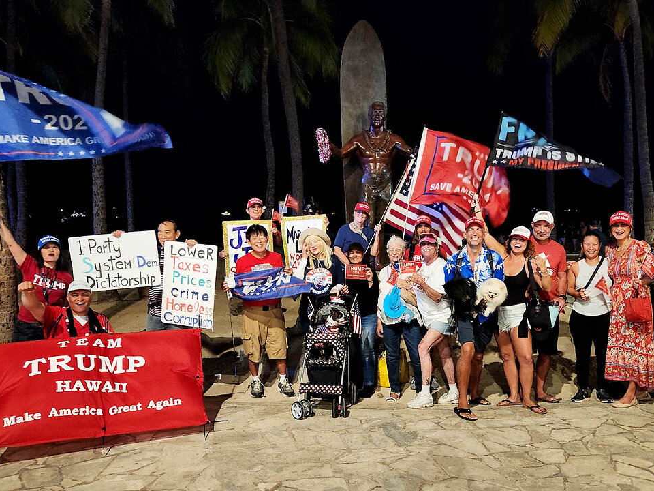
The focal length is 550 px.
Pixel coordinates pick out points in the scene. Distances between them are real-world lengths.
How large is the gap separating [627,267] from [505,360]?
62.5 inches

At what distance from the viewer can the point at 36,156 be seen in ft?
20.7

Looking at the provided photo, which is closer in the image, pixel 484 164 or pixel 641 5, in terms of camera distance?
pixel 484 164

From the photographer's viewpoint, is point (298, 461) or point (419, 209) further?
point (419, 209)

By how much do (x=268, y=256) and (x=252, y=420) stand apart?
1.89 m

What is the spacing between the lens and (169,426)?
201 inches

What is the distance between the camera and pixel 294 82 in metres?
23.6

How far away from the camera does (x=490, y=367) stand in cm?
758

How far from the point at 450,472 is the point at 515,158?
13.2ft

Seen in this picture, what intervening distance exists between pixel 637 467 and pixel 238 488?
3.16 m

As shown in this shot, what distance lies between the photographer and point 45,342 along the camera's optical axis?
4.83 metres

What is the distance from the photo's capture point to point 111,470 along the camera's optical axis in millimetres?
4561

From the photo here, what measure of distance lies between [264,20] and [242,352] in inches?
651

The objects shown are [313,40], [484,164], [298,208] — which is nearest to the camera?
[484,164]

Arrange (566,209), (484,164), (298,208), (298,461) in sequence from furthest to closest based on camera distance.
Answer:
(566,209), (298,208), (484,164), (298,461)

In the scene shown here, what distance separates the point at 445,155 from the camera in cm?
688

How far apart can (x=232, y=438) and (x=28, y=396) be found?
5.85 feet

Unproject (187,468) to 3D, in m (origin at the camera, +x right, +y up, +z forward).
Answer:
(-1.14, -1.82, 4.52)

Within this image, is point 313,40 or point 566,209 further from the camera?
point 566,209

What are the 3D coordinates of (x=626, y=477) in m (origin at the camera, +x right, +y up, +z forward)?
(2.31, -1.79, 4.16)

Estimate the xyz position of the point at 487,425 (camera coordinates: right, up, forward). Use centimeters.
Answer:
(159, -178, 539)

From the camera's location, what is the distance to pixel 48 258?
18.5ft

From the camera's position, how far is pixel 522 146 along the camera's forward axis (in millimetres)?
6839
